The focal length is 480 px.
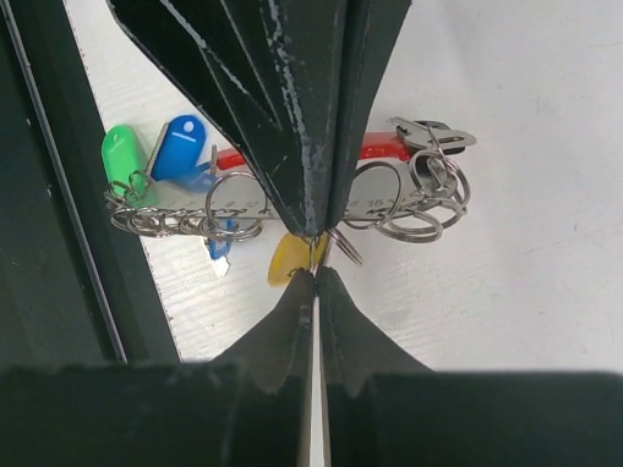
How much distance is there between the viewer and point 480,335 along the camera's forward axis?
0.829ft

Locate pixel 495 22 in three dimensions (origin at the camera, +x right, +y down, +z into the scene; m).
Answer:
(0.098, -0.113, 0.249)

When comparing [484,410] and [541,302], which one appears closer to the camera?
[484,410]

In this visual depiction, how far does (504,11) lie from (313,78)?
20.7 cm

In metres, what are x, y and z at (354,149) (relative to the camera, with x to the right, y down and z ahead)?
(0.011, -0.021, 0.120)

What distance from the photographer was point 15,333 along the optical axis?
0.26 metres

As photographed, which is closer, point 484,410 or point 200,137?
point 484,410

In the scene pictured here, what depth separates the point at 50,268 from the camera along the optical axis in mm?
260

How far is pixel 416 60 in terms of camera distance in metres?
0.25

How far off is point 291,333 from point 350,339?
0.038ft

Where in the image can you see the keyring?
(383, 197)

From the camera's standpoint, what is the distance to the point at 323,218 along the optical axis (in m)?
0.13

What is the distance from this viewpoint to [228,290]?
0.26 metres

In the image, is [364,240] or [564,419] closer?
[564,419]

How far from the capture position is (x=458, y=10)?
9.82 inches

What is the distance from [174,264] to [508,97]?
0.655 ft

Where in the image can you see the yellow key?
(288, 259)

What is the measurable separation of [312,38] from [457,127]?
0.18m

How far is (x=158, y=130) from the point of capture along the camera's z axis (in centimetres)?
25.7
